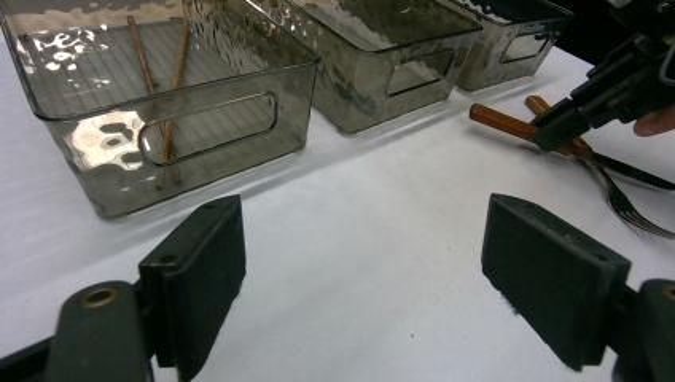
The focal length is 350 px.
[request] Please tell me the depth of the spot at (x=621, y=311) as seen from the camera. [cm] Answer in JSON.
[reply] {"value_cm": 6}
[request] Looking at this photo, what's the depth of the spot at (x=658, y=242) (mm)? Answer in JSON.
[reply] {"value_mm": 271}
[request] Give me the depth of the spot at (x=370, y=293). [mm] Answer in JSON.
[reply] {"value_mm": 201}
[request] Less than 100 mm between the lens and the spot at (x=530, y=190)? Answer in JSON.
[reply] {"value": false}
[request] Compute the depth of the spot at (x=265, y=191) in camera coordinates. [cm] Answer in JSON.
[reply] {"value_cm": 24}
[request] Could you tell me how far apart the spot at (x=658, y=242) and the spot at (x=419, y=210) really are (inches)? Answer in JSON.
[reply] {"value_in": 8}
